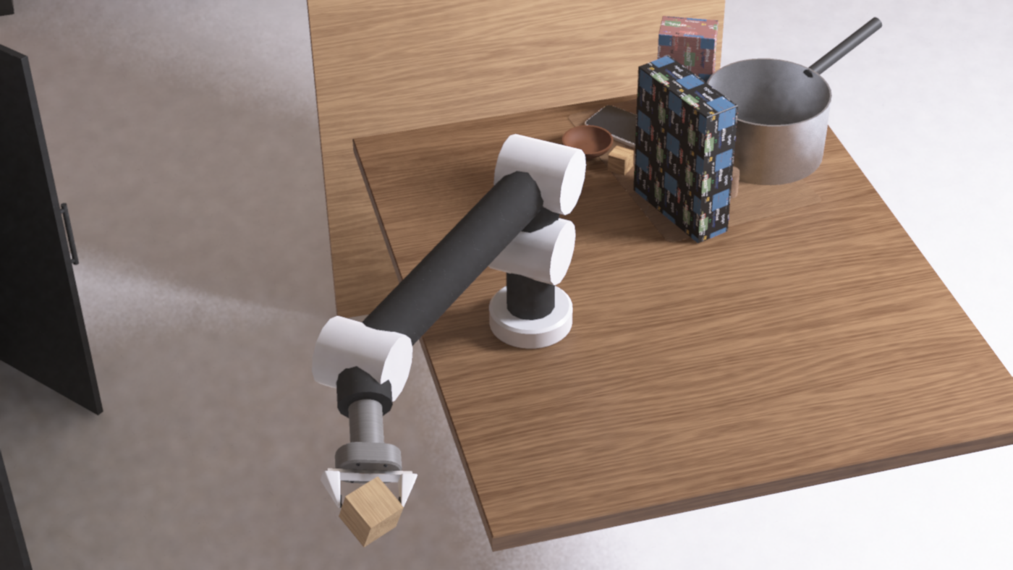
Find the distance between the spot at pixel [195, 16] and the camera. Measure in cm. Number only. 457
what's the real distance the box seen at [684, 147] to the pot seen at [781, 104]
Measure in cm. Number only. 37
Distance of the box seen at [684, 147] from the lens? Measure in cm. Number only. 264
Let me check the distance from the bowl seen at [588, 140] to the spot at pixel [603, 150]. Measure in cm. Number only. 6
